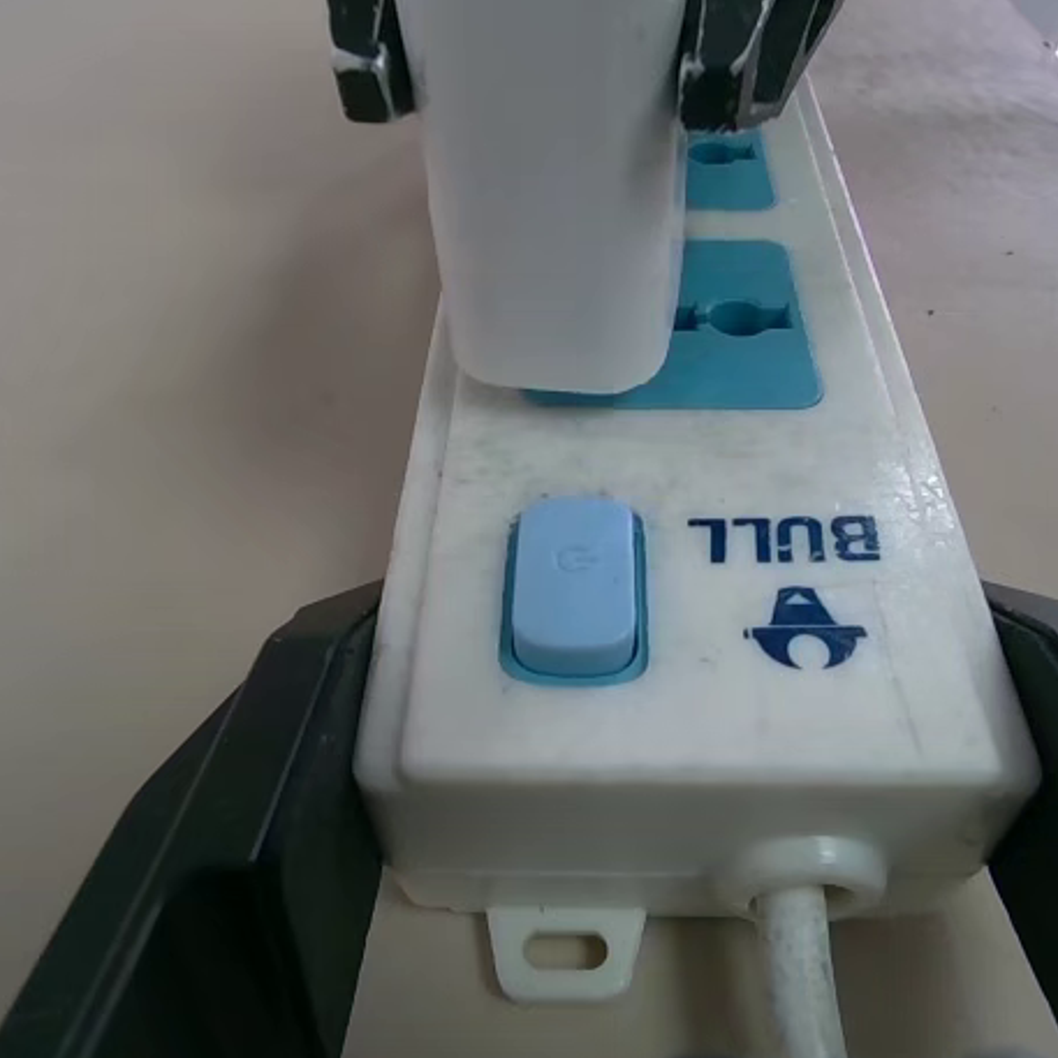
[request] If you stuck a marker halfway between the blue switch and the power strip, which side of the marker would the power strip be on, right or left?
[reply] right
[request] If the aim is to nudge the blue switch so it ends up further from the power strip, should the gripper contact the blue switch on its right or left side from the camera's perspective?
[reply] right
